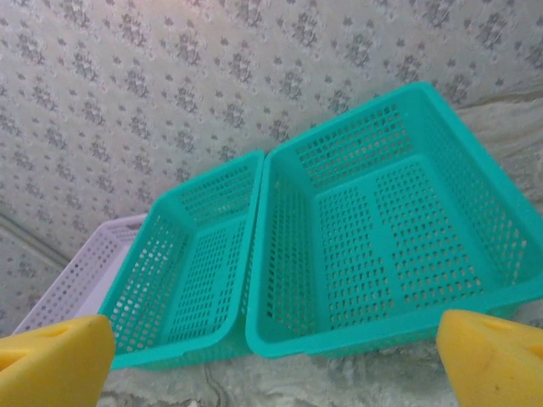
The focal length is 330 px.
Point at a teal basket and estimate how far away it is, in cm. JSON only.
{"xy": [391, 224], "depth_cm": 44.5}
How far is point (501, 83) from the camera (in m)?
0.513
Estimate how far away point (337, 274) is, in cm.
43.6
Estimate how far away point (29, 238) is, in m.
0.845
